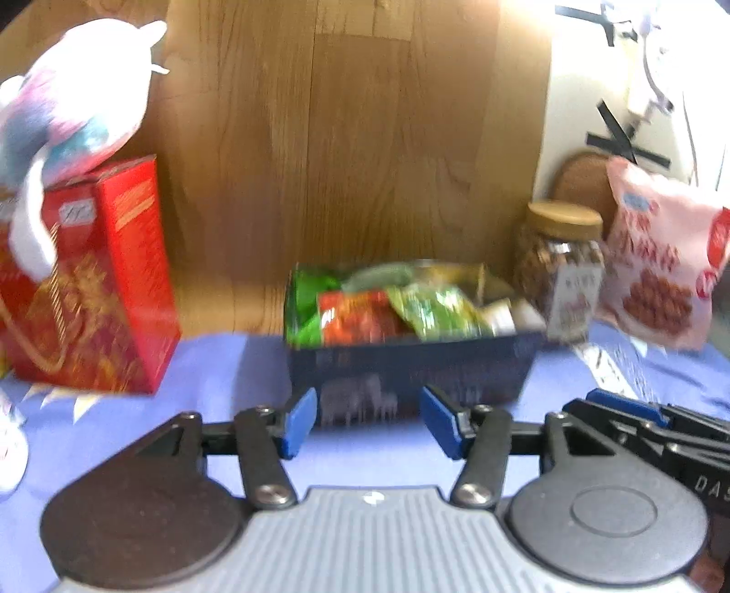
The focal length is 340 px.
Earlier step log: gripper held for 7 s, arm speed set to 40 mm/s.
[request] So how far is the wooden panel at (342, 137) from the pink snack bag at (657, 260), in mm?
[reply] I get 395 mm.
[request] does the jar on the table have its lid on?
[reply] Yes, the lid is on.
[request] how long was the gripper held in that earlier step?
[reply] 7 s
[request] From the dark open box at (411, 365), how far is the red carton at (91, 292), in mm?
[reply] That's roughly 248 mm.
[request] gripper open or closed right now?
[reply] open
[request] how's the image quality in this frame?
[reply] bright but a bit soft
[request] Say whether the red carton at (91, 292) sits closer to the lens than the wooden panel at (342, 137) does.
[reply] Yes.
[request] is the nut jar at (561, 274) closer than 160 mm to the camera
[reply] No.
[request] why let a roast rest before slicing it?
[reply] Resting helps the meat keep its juices when it's cut.
